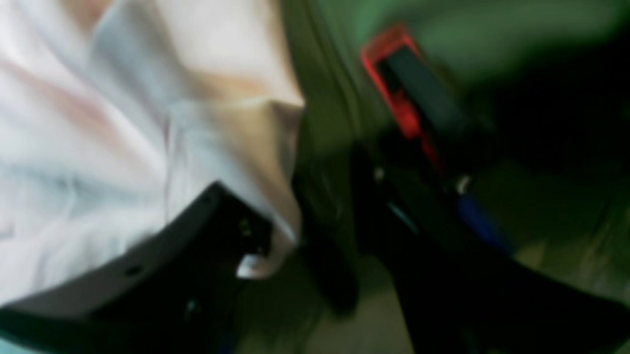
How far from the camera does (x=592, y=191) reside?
0.481 ft

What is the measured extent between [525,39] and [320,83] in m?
0.109

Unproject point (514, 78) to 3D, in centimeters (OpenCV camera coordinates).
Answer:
(10.5, -5.2, 14.2)

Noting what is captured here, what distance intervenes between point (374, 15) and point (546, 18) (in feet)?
0.283

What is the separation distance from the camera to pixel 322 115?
6.35 inches

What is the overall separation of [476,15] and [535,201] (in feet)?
0.335

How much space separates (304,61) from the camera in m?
0.160

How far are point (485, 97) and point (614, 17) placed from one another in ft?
0.221

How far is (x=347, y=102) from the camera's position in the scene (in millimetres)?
158

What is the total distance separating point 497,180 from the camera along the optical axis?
0.142 meters

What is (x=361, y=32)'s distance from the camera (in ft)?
0.501

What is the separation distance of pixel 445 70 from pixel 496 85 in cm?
2.8

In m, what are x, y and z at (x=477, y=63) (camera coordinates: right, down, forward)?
(0.086, -0.061, 0.143)

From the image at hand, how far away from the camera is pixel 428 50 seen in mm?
146

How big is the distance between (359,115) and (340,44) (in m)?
0.042

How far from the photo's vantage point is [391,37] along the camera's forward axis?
0.148m

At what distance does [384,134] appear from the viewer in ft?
0.502

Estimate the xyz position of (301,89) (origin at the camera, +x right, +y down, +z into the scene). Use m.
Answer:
(-0.008, -0.052, 0.159)
